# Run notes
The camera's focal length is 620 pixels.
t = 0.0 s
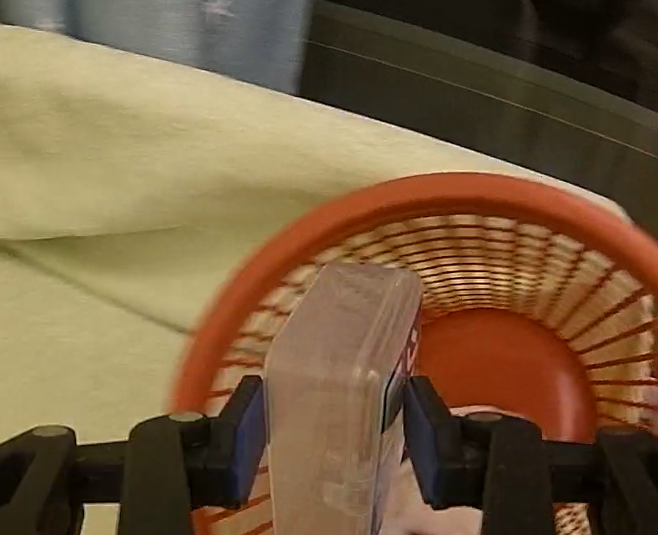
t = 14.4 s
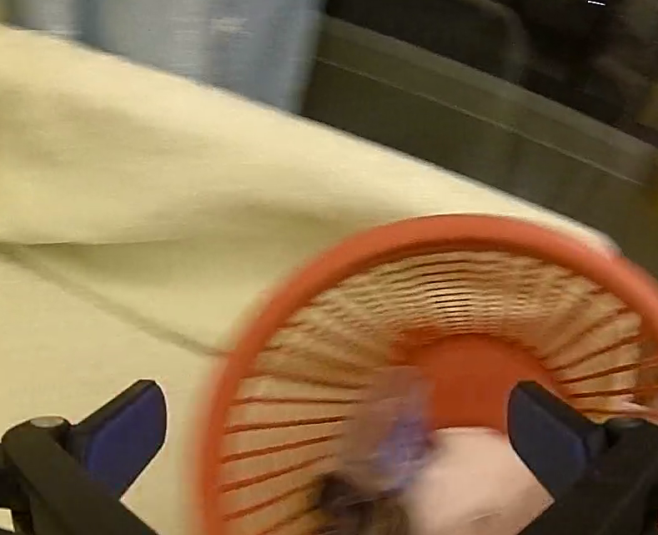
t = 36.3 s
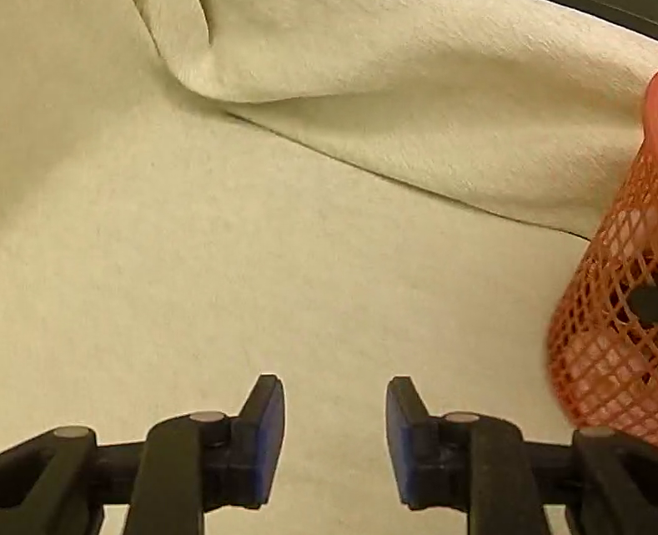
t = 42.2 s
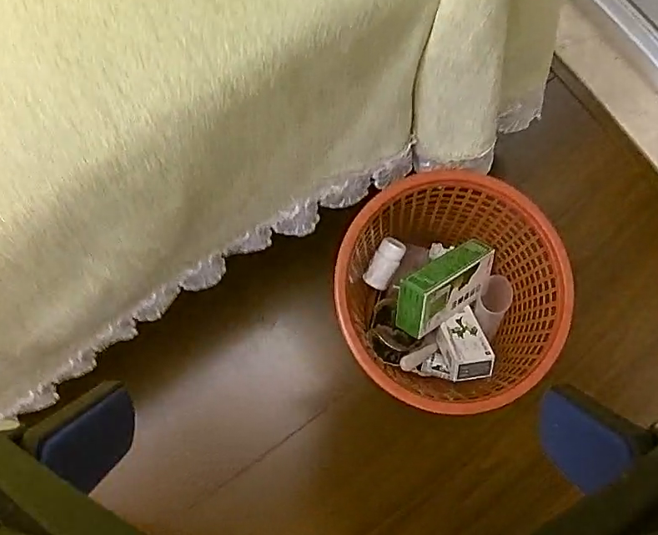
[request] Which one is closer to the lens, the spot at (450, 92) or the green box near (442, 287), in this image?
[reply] the spot at (450, 92)
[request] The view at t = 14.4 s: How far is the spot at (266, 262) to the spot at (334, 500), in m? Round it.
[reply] 0.18 m
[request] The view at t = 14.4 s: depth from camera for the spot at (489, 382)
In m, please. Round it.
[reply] 0.38 m
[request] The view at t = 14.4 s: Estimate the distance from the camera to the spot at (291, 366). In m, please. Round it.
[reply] 0.29 m
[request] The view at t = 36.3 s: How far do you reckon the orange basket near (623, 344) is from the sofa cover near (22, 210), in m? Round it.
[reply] 0.44 m
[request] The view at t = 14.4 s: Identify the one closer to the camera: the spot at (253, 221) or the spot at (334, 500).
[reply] the spot at (334, 500)
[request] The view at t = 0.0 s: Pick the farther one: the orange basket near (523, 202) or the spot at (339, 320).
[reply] the orange basket near (523, 202)
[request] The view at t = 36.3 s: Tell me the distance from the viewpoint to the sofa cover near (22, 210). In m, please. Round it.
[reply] 0.45 m
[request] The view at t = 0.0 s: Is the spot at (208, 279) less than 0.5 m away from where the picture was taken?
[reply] yes
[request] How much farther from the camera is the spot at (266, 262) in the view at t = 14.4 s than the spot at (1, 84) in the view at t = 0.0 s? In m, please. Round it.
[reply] 0.08 m
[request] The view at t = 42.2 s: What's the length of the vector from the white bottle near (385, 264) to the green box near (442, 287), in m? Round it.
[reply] 0.06 m
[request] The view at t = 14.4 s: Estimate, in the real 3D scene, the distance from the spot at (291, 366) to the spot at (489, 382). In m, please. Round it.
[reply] 0.15 m
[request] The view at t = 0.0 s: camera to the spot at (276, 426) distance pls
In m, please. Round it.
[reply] 0.13 m
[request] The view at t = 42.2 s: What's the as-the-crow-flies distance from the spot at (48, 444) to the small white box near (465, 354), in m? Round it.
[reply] 0.51 m
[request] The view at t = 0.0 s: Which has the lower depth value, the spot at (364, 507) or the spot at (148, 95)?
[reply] the spot at (364, 507)
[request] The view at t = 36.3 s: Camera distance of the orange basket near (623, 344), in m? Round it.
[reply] 0.31 m
